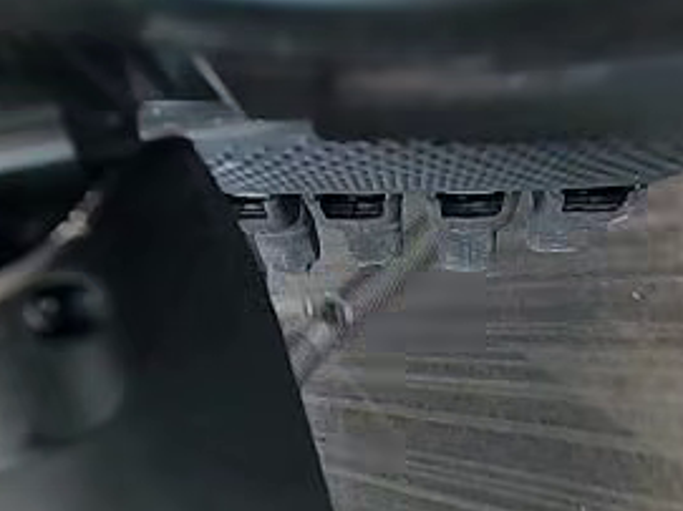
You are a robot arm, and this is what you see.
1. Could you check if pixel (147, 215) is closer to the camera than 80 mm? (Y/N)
Y
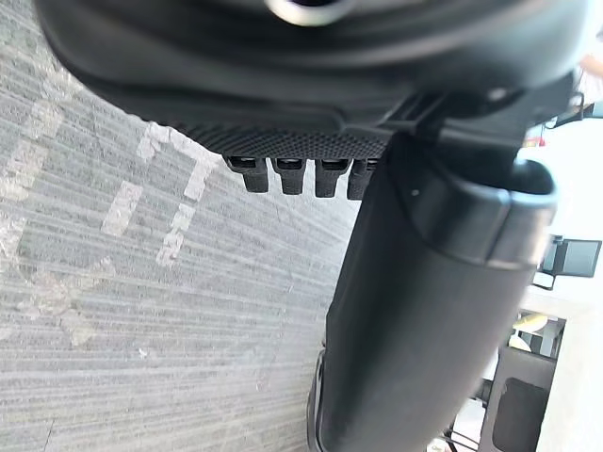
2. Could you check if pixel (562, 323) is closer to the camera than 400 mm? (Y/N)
N
